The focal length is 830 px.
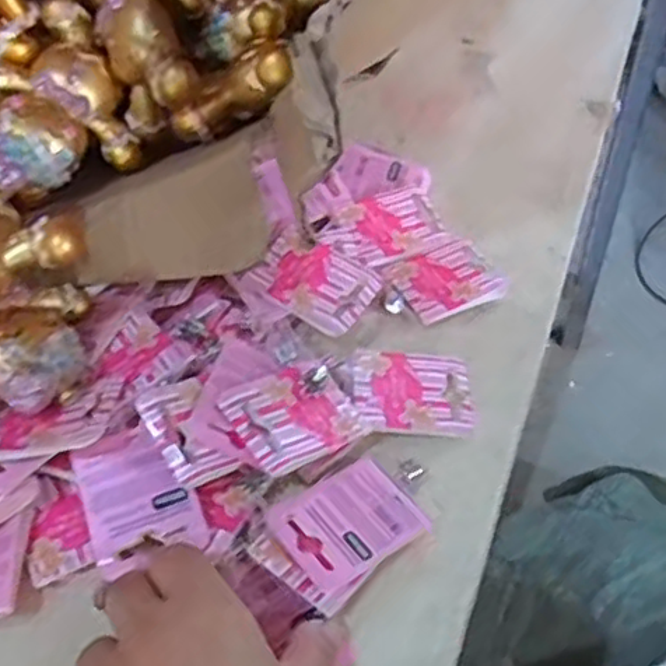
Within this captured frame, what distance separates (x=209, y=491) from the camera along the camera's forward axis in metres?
0.373

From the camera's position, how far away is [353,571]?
0.348 metres

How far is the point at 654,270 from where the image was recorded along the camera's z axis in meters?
1.808

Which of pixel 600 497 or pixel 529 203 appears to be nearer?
pixel 529 203

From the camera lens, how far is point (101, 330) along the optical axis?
0.422 m

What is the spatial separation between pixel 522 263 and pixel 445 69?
8.96 inches

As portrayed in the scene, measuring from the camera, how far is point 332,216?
1.617ft

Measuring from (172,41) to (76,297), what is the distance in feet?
0.455

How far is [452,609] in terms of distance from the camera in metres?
0.353

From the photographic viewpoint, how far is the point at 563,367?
1.512 metres

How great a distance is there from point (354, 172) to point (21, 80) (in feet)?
0.632

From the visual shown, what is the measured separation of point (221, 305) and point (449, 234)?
0.150 meters

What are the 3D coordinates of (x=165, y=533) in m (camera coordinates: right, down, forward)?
(-0.071, 0.086, 0.360)

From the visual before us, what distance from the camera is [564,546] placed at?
0.936 meters

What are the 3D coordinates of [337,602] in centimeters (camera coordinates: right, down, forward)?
(0.2, 11.1, 34.1)

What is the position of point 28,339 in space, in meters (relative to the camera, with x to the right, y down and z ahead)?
(-0.133, 0.003, 0.377)

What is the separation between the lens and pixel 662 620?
2.546 feet

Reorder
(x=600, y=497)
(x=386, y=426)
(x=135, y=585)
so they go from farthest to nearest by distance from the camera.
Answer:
(x=600, y=497)
(x=386, y=426)
(x=135, y=585)

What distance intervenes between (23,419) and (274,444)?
0.112m

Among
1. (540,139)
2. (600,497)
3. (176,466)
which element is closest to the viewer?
(176,466)

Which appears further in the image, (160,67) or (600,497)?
(600,497)

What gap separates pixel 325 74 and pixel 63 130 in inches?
6.72
